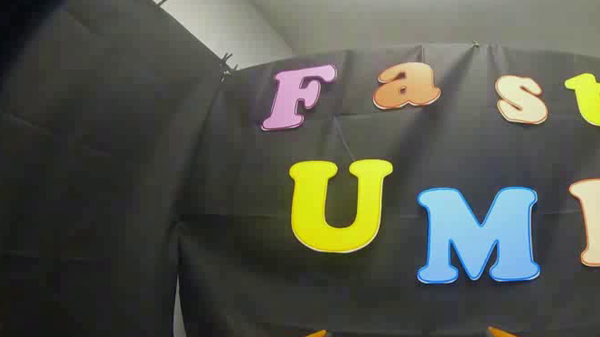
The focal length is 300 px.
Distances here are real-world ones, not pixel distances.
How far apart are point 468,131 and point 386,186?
1.097ft

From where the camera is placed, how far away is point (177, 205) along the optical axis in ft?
3.688

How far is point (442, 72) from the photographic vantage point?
3.125 feet

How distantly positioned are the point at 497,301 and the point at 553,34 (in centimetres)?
225.5

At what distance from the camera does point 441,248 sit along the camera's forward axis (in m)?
0.714

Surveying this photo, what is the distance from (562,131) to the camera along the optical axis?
2.208 ft

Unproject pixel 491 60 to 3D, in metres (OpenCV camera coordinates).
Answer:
(0.666, -0.517, 0.904)

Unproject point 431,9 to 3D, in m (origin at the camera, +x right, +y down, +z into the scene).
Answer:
(0.805, -1.426, 1.784)

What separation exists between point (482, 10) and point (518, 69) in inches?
49.68

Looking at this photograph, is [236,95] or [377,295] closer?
[377,295]

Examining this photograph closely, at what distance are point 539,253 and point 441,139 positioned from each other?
1.639ft

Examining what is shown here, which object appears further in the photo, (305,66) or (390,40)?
(390,40)

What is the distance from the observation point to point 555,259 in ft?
1.771

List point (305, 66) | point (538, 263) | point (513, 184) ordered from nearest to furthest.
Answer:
1. point (538, 263)
2. point (513, 184)
3. point (305, 66)

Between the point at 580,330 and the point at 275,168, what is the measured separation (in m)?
1.149

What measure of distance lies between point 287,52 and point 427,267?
2401 millimetres

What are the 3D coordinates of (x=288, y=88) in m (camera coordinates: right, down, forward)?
(-0.068, -0.382, 1.214)

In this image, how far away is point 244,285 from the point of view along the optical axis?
0.932 metres

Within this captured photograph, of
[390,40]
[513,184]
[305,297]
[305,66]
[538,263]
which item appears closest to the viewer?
[538,263]

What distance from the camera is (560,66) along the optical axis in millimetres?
770

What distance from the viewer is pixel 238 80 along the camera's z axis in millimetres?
1371

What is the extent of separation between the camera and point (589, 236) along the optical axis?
506mm

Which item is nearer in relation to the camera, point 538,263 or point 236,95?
point 538,263
